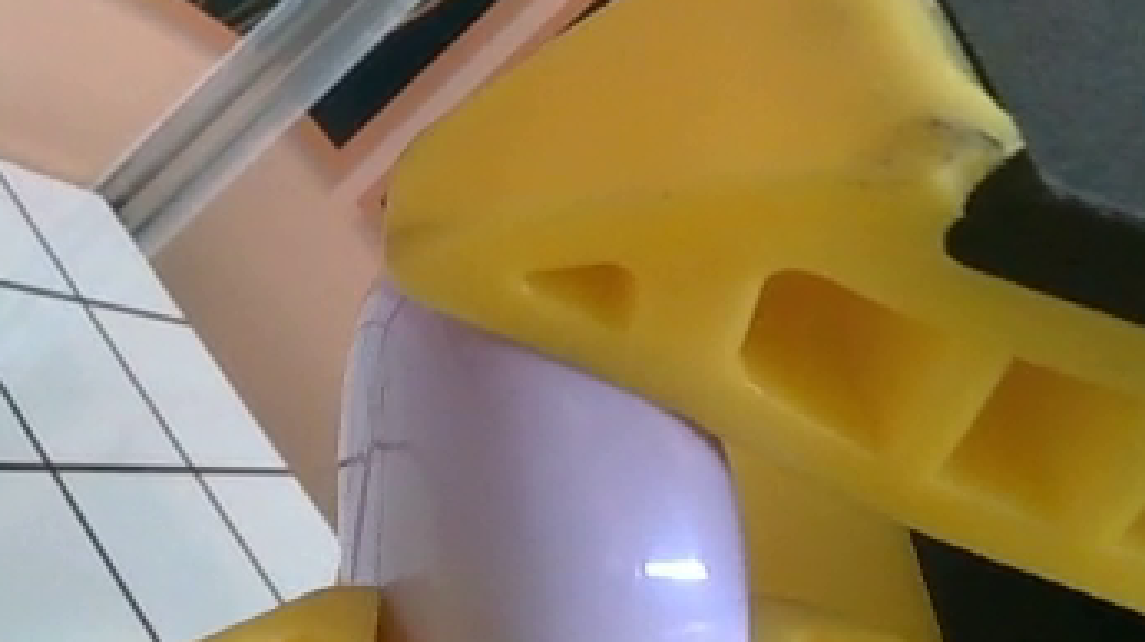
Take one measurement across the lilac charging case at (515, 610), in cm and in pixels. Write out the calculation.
True size ≈ 2.3 cm
Edge pixels: (385, 610), (749, 610)
Size in pixels = 749 − 385 = 364 px
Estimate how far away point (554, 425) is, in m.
0.08
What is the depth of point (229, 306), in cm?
77.4
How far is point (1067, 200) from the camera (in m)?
0.06
